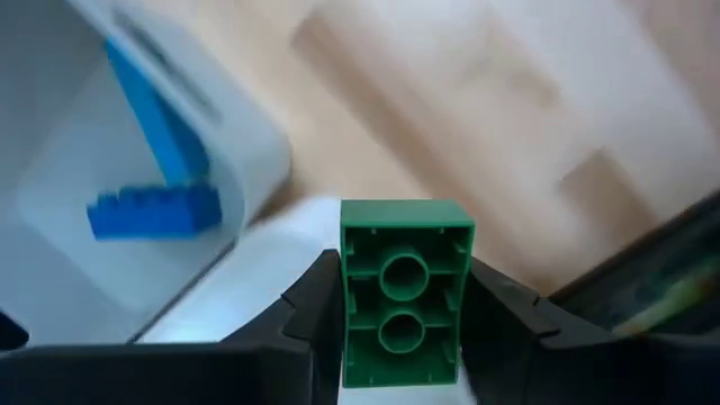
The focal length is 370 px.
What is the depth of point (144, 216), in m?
0.20
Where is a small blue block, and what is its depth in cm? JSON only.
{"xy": [149, 213], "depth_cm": 19.9}
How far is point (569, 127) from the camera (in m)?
0.19
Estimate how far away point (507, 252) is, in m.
0.22
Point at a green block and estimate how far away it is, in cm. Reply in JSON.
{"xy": [406, 245], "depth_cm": 8.9}
